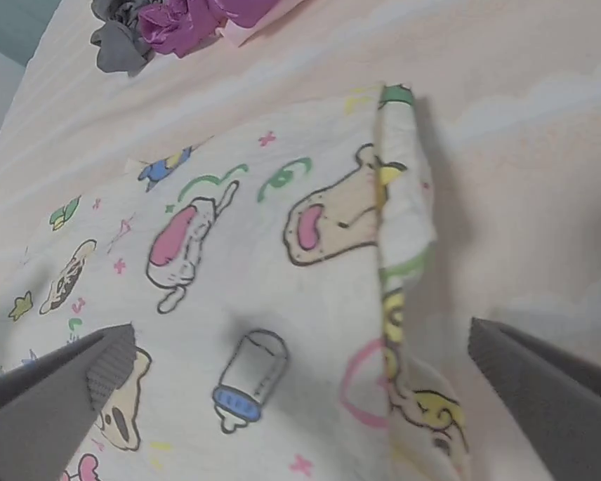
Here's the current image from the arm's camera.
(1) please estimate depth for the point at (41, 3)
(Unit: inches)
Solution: Approx. 55.0 inches.
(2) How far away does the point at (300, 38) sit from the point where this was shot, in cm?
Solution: Approx. 19.1 centimetres.
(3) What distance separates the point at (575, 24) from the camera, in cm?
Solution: Approx. 10.9 centimetres.
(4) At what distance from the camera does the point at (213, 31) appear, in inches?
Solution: Approx. 9.1 inches.
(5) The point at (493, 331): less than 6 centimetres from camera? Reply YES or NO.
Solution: NO.
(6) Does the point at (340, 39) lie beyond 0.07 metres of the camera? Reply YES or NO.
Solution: YES.
